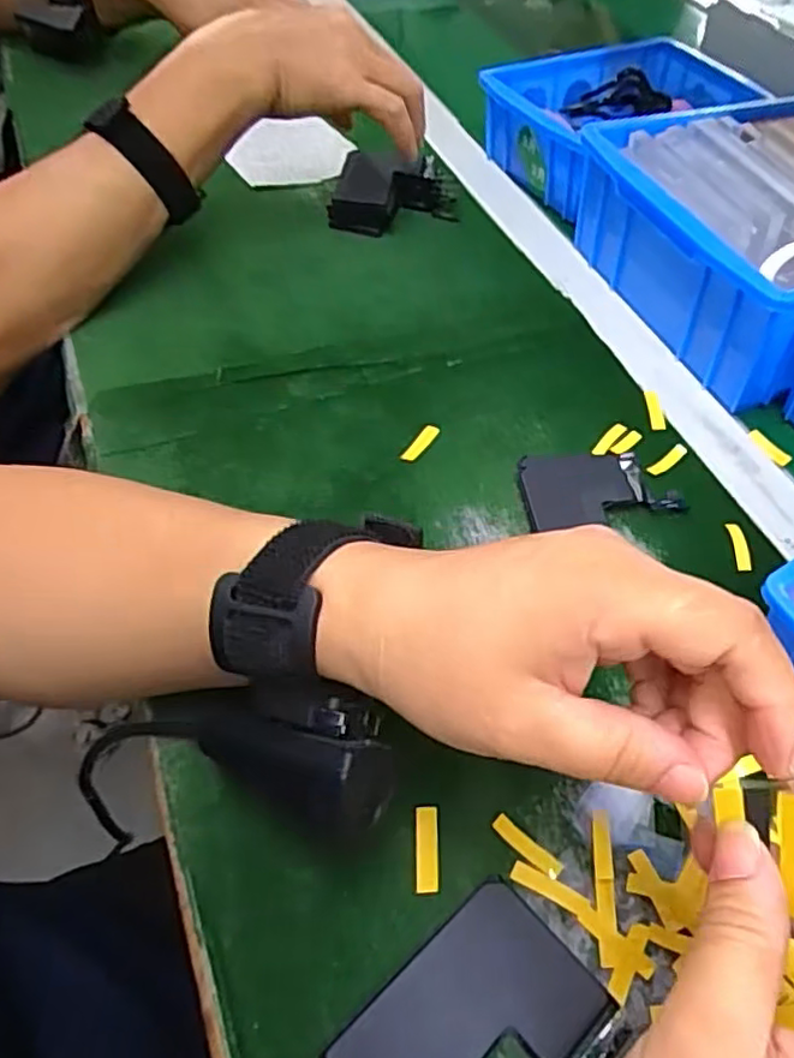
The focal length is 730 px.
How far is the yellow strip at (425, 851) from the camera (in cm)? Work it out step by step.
Edge pixels: (426, 806), (427, 895)
Actual size ~ 3.2 cm
Size in the image = sqrt((427 - 426)**2 + (895 - 806)**2) = 89 px
Distance from the camera = focal length * actual size / size in the image = 730 * 3.2 / 89 = 26.2 cm
